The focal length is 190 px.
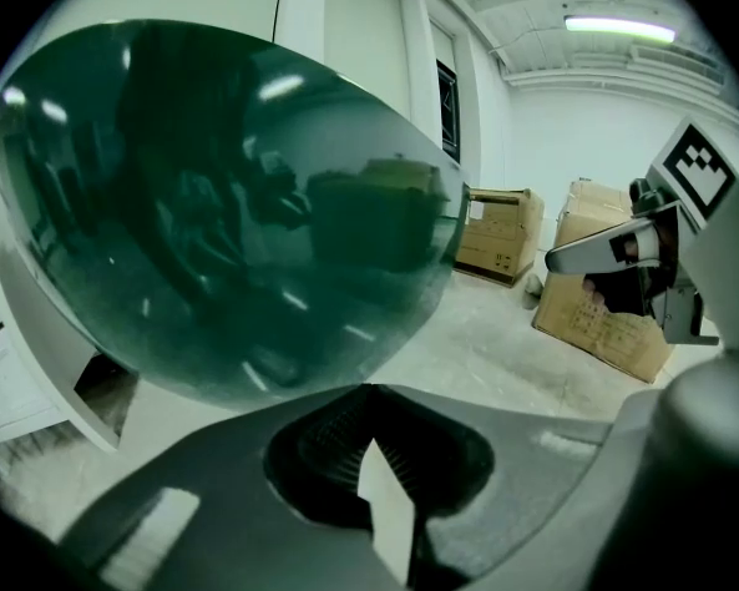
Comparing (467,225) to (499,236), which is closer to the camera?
(499,236)

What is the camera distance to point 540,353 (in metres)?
0.487

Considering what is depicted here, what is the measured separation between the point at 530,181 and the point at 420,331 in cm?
300.3

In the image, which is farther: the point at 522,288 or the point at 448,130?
the point at 448,130

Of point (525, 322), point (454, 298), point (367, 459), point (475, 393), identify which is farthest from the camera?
point (454, 298)

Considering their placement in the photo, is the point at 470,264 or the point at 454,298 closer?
the point at 454,298

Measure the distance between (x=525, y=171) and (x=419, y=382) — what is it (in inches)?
127.32

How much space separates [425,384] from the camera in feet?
1.482

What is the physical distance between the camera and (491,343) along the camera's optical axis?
1.843ft

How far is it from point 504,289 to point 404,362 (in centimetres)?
78.2

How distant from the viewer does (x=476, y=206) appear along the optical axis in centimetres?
92.6

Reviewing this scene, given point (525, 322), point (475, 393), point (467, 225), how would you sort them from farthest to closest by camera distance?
1. point (467, 225)
2. point (525, 322)
3. point (475, 393)

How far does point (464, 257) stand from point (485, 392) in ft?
3.017

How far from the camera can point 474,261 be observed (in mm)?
1071

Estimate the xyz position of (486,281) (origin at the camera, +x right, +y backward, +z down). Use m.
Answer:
(0.708, -1.032, -0.085)

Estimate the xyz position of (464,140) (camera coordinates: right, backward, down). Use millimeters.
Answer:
(972, -1476, -1590)

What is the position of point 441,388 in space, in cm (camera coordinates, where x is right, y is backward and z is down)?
(18.4, -43.7, 23.8)

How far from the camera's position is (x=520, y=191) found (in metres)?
0.728

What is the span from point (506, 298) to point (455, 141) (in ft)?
5.783

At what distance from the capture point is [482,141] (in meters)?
1.382

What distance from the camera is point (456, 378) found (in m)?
0.459

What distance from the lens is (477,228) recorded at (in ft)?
3.204

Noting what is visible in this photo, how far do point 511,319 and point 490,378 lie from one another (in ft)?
1.198
